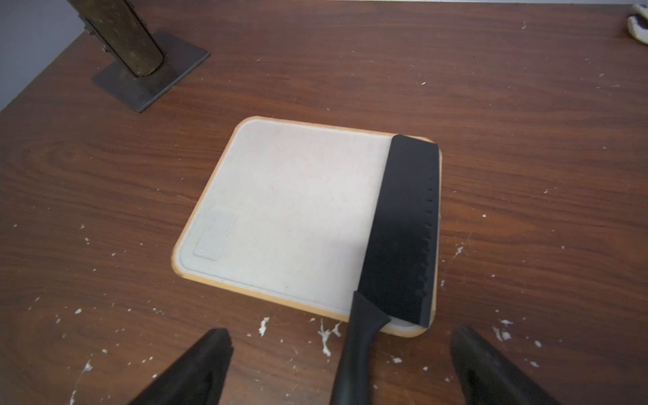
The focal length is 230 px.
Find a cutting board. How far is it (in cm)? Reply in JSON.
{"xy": [273, 239], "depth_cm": 23.8}
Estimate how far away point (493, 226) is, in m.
0.230
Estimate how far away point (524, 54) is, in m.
0.343
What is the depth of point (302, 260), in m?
0.227
